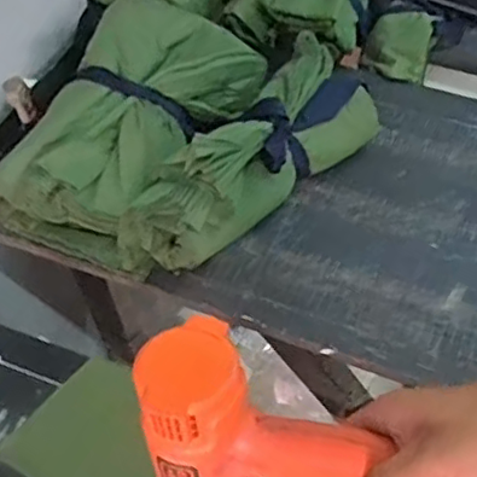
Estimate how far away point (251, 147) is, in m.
0.70
